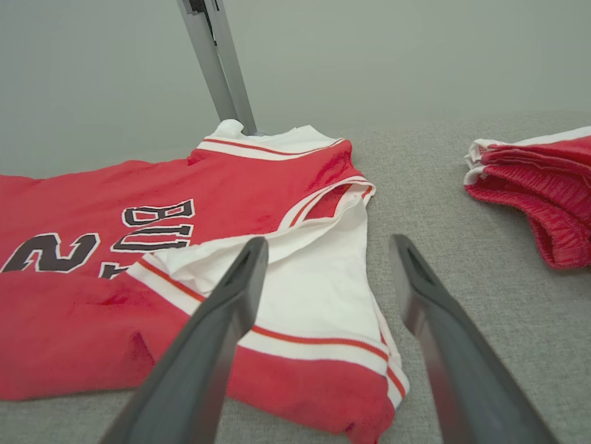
Would you say point (336, 111) lies more than 40 centimetres from where the camera is?

Yep.

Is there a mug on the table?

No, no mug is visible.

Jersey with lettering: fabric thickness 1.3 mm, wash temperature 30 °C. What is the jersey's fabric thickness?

1.3 mm

The spot at (317, 290) — depth? Measure in centimetres. Leave out the unit.

16.8

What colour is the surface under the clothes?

The surface is grey.

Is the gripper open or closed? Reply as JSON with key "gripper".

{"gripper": "open"}

